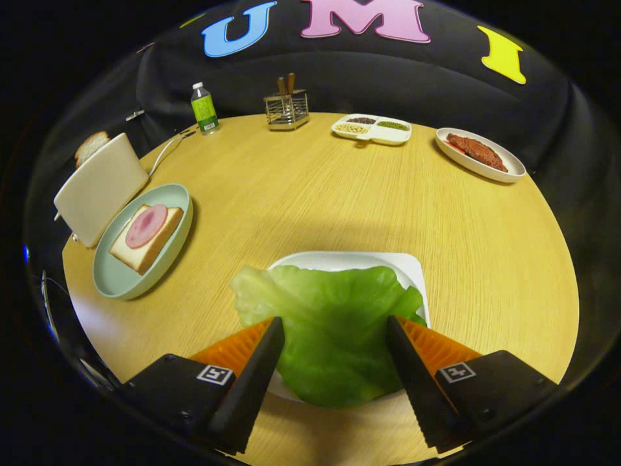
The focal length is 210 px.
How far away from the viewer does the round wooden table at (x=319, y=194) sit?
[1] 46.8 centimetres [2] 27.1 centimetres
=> 2
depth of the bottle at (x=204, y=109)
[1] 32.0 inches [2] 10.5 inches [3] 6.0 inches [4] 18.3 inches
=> 4
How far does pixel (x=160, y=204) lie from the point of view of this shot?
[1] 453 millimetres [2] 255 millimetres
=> 2
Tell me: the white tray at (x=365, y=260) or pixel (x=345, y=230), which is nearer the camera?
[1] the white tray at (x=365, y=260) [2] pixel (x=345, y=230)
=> 1
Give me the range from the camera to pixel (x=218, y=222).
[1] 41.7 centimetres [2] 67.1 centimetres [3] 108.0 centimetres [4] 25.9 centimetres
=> 4
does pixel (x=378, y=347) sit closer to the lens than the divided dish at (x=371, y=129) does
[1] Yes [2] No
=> 1
